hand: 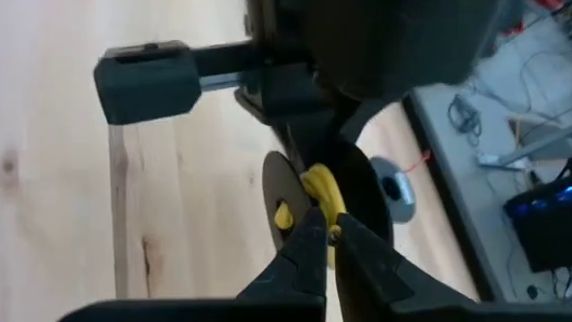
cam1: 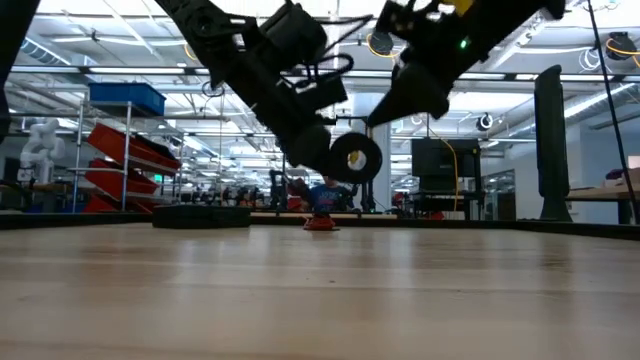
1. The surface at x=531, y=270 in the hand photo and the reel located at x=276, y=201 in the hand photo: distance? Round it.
237 cm
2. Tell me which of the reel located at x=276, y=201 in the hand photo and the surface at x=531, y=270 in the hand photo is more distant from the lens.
The surface at x=531, y=270 in the hand photo
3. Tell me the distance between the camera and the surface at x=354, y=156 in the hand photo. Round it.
17 cm
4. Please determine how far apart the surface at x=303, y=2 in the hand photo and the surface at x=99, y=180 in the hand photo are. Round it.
17 cm
